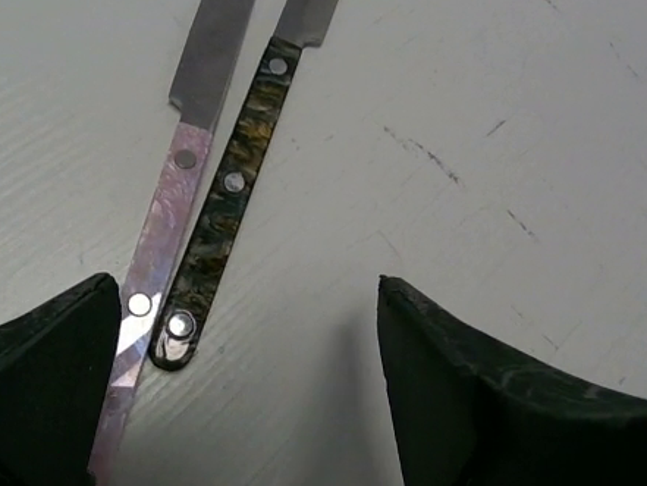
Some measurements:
### Which of the knife @ <308, 9> and the dark patterned handle @ <210, 244> is closer to the fingertips?
Of the dark patterned handle @ <210, 244> and the knife @ <308, 9>, the fingers are closer to the dark patterned handle.

### Is 0.064 meters more than the distance from the fingertips to the pink handle @ <151, 269>?
yes

